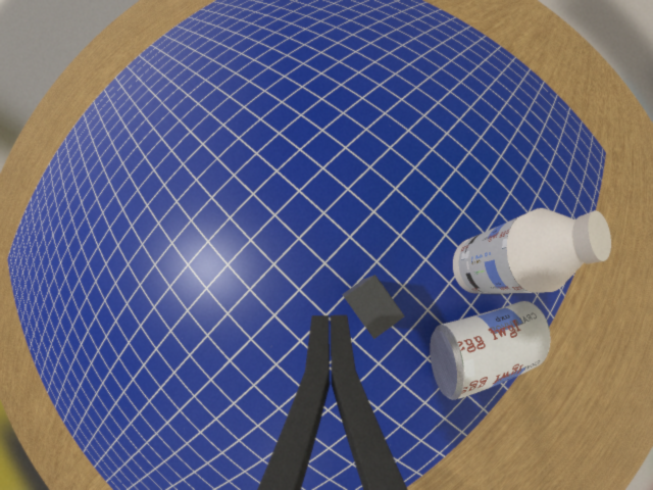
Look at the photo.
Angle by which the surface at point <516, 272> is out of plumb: 0 degrees
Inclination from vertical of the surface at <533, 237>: 29 degrees
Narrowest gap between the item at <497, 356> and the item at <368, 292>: 5.0 cm
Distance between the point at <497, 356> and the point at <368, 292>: 12.9 cm
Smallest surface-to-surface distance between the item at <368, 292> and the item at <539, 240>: 8.6 cm
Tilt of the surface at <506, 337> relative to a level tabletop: 29 degrees
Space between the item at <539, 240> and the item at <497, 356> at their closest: 1.6 cm
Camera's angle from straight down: 10 degrees
